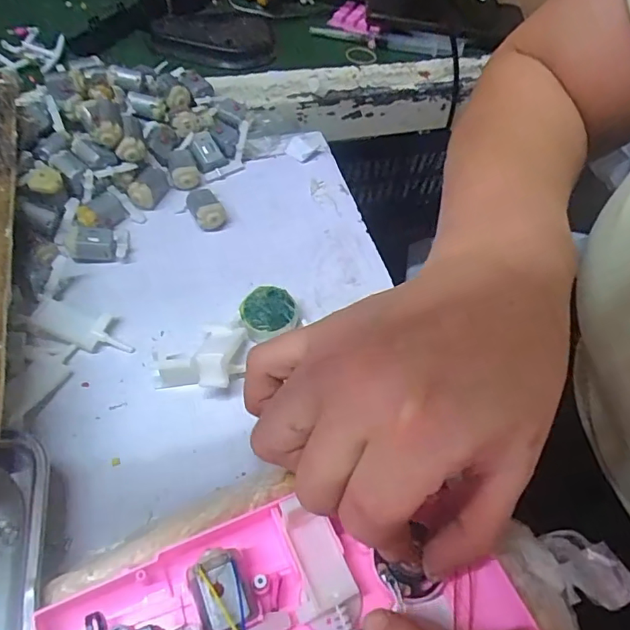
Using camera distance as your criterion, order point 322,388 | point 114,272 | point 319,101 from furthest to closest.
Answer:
point 319,101 → point 114,272 → point 322,388

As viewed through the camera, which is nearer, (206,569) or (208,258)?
(206,569)

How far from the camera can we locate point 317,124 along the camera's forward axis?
1.491 ft

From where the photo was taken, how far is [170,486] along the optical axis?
0.827 feet

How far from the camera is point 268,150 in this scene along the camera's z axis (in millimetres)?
407

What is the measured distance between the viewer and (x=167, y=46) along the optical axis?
46.5cm

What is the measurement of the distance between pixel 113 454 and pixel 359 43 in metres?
0.455

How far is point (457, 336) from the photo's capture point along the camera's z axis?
0.166 metres

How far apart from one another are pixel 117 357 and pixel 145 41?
13.37 inches

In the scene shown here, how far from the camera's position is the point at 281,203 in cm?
37.4

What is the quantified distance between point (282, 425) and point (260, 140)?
29.2cm

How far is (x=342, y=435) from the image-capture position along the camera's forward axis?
6.54 inches

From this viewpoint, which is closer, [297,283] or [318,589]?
[318,589]

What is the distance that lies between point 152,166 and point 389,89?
0.223 meters

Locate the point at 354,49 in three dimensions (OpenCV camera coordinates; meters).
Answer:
(0.039, -0.263, 0.513)

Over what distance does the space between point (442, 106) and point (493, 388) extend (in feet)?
1.289

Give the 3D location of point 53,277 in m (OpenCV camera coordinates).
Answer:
(-0.152, -0.022, 0.302)

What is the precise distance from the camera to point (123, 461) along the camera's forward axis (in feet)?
0.844

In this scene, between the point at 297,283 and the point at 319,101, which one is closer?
the point at 297,283

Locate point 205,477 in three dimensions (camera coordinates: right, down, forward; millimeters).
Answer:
(-54, 80, 256)

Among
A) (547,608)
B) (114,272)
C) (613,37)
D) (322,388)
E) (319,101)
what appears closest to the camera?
(322,388)

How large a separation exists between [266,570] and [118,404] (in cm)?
12.3

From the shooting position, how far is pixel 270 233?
0.359 m
